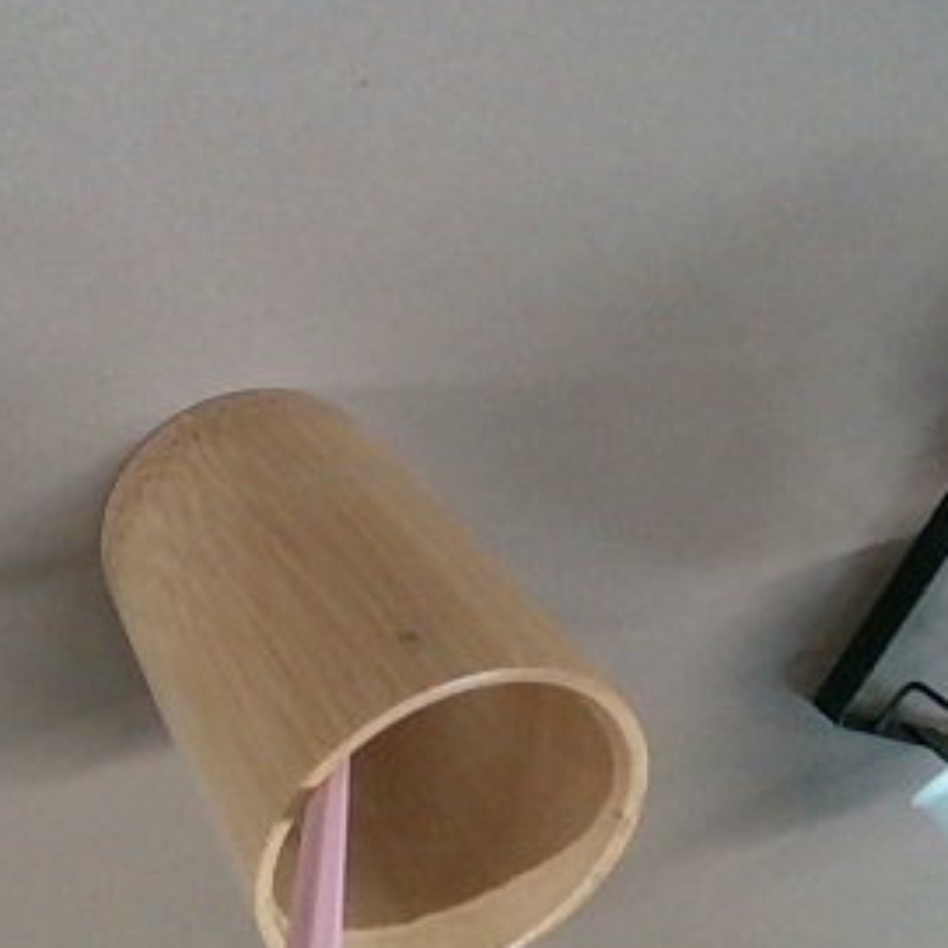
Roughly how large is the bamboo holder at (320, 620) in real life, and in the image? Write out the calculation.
Real size: about 14.4 cm
Edge pixels: (126, 468), (543, 931)
Apparent size = sqrt((543 - 126)^2 + (931 - 468)^2) = 623 px
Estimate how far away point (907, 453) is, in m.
0.44
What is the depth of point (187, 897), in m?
0.41
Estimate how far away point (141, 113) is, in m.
0.29
